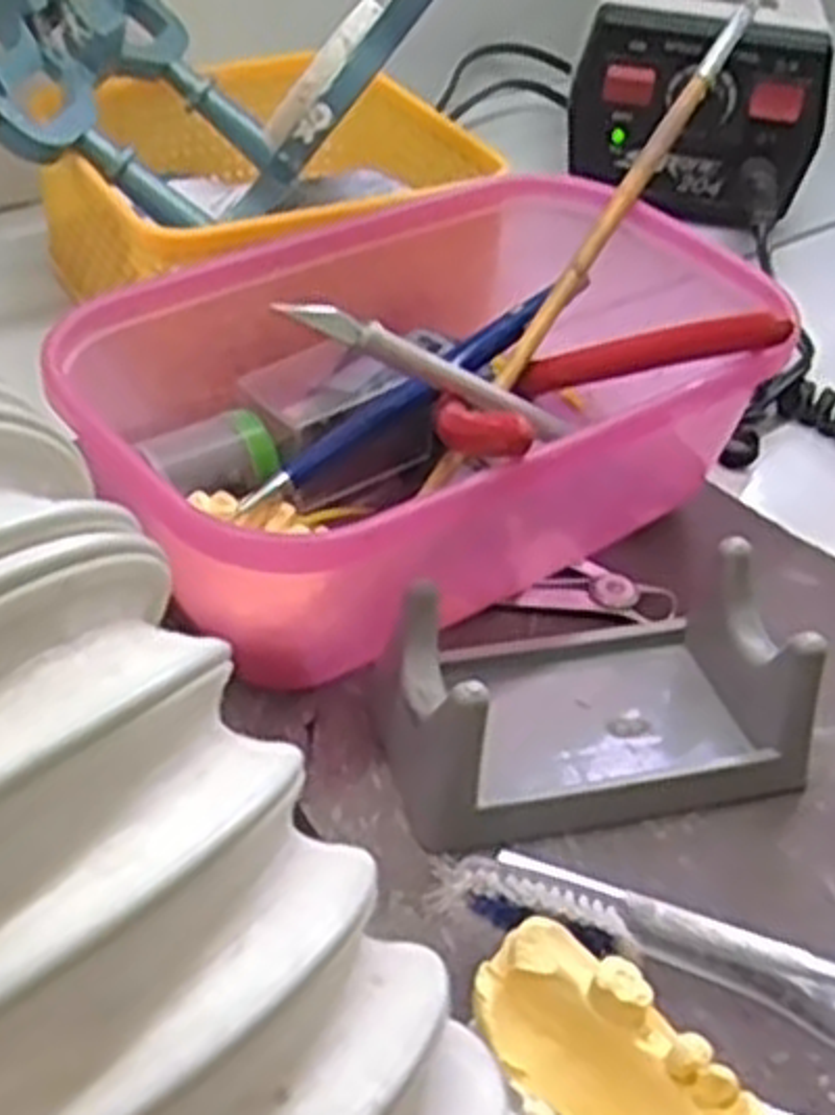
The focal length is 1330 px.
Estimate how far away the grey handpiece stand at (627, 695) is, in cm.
31.6
